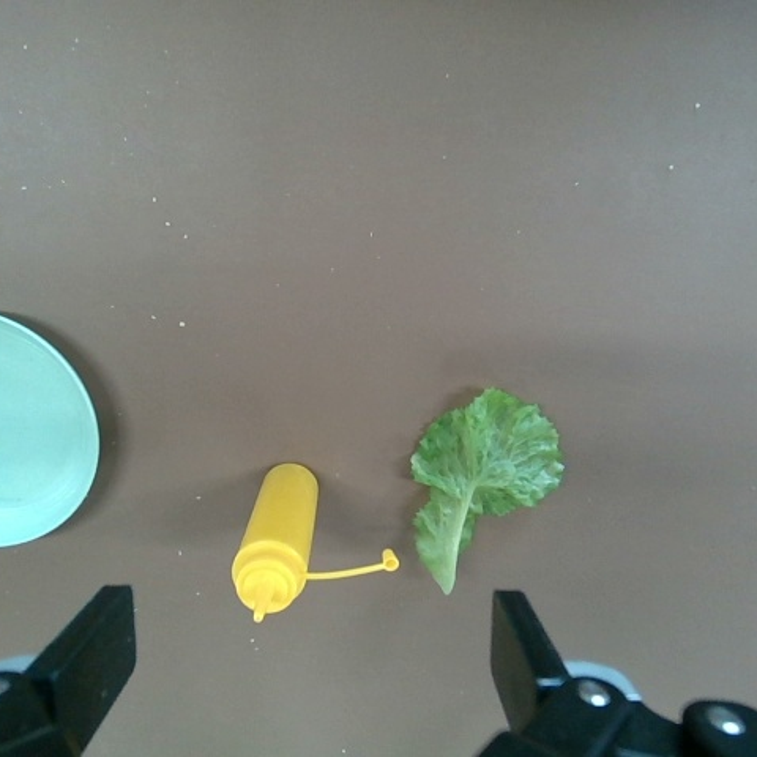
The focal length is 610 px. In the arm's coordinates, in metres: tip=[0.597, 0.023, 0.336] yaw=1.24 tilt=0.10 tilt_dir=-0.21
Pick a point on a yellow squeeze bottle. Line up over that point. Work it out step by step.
Yellow squeeze bottle: at (272, 574)
Where the gripper would land: (335, 363)
Error right in the image ≈ -0.039 m
Error up in the image ≈ -0.102 m
Image right, in the arm's axes = (cos(yaw), sin(yaw)) = (cos(1.24), sin(1.24)) = (0.325, 0.946)
Image up, in the arm's axes = (-sin(yaw), cos(yaw)) = (-0.946, 0.325)
Move = error right × image right + error up × image up = -0.039 × (0.325, 0.946) + (-0.102) × (-0.946, 0.325) = (0.084, -0.070) m
New position = tip + move = (0.597, 0.023) + (0.084, -0.070) = (0.681, -0.047) m
Distance to move = √(0.084² + (-0.070)²) = 0.109 m
Lined up before the move (within 0.02 m)? 0.109 ≥ 0.02, so no
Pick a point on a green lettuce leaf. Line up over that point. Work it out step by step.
Green lettuce leaf: at (486, 458)
Where the gripper would land: (335, 363)
Error right in the image ≈ 0.121 m
Error up in the image ≈ -0.076 m
Image right, in the arm's axes = (cos(yaw), sin(yaw)) = (cos(1.24), sin(1.24)) = (0.325, 0.946)
Image up, in the arm's axes = (-sin(yaw), cos(yaw)) = (-0.946, 0.325)
Move = error right × image right + error up × image up = 0.121 × (0.325, 0.946) + (-0.076) × (-0.946, 0.325) = (0.111, 0.090) m
New position = tip + move = (0.597, 0.023) + (0.111, 0.090) = (0.708, 0.113) m
Distance to move = √(0.111² + 0.090²) = 0.143 m
Lined up before the move (within 0.02 m)? 0.143 ≥ 0.02, so no
